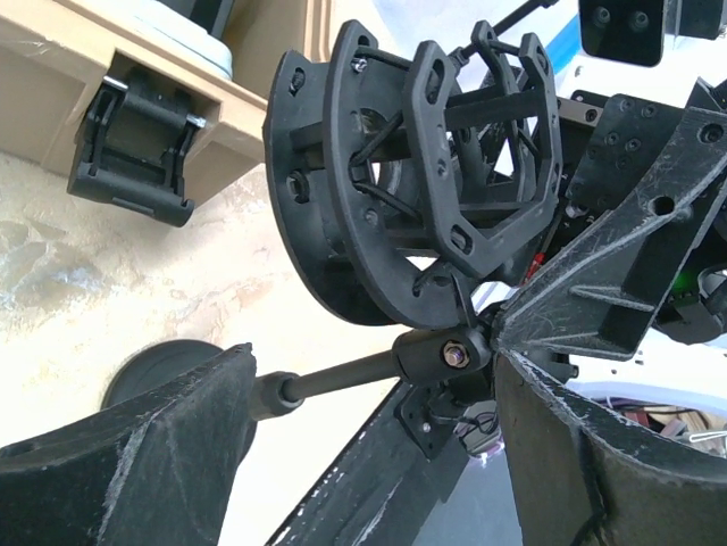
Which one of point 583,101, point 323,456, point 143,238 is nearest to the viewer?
point 583,101

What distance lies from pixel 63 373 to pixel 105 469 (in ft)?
0.978

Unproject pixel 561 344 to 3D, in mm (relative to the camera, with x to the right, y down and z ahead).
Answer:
(72, 26, 170)

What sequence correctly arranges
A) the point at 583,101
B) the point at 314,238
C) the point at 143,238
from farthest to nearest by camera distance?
the point at 143,238
the point at 583,101
the point at 314,238

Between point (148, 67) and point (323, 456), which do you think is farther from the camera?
point (323, 456)

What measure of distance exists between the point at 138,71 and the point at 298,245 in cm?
16.6

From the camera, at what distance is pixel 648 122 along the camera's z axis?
0.191m

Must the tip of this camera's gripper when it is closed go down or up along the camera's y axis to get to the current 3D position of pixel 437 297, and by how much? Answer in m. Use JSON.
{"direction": "up", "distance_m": 0.019}

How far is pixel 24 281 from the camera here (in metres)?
0.328

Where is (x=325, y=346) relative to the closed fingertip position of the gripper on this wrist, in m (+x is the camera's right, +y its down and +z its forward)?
(-0.039, 0.044, 0.318)

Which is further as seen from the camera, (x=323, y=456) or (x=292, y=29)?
(x=323, y=456)

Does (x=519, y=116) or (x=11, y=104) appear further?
(x=11, y=104)

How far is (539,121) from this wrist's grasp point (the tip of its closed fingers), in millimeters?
92

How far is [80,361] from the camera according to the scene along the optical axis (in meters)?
0.334

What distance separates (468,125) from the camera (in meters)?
0.140

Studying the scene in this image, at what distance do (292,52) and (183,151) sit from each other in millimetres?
169

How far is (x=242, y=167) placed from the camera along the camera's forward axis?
0.327 metres

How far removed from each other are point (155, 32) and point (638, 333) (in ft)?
0.919

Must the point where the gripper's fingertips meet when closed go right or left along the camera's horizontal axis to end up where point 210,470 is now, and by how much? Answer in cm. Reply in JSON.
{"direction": "left", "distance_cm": 3.8}

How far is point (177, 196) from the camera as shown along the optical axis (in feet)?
0.824

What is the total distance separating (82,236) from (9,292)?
58mm

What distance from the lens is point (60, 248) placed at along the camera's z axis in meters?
0.347

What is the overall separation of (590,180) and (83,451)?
20.2 centimetres

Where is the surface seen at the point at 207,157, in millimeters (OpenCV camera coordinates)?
(-96, -72, 312)

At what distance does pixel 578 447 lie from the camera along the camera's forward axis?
7.9 cm

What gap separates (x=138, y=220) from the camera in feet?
1.269

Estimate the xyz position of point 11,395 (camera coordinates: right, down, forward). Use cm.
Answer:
(-21.0, 7.3, 30.7)
